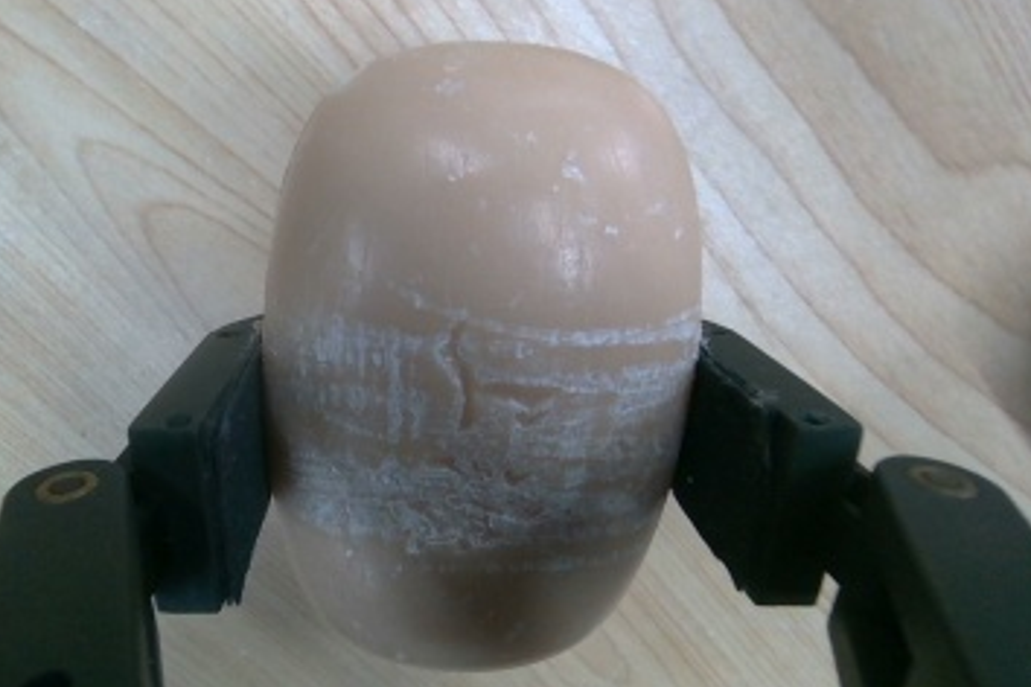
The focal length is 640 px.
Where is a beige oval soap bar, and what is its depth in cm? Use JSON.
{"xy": [484, 318], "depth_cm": 6.8}
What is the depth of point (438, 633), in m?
0.080
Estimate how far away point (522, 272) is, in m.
0.066
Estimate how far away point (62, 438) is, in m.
0.131
